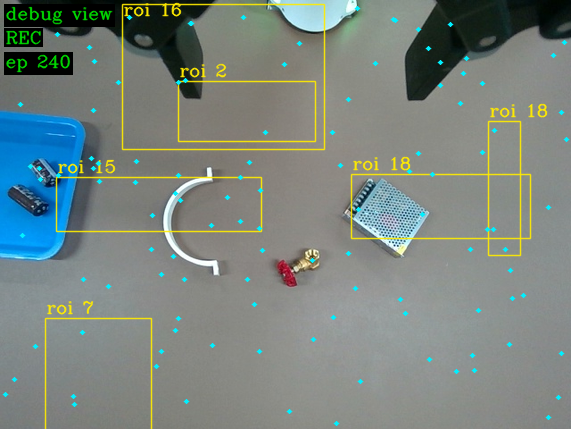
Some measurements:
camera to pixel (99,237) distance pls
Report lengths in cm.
approximately 62.9 centimeters

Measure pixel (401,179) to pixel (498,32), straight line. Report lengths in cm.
approximately 60.9 centimeters

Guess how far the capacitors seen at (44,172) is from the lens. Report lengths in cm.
approximately 61.6 centimeters

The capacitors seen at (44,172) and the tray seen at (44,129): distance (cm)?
approximately 9.7 centimeters

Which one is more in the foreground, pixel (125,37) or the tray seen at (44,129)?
pixel (125,37)

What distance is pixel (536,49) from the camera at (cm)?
approximately 76.1 centimeters

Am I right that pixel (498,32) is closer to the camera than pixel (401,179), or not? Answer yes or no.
yes

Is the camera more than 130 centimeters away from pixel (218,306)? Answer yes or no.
no

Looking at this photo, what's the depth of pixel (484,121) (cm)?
approximately 71.9 centimeters

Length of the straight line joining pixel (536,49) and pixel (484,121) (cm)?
approximately 22.5 centimeters

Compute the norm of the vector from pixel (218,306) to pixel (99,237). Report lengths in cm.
approximately 25.2 centimeters

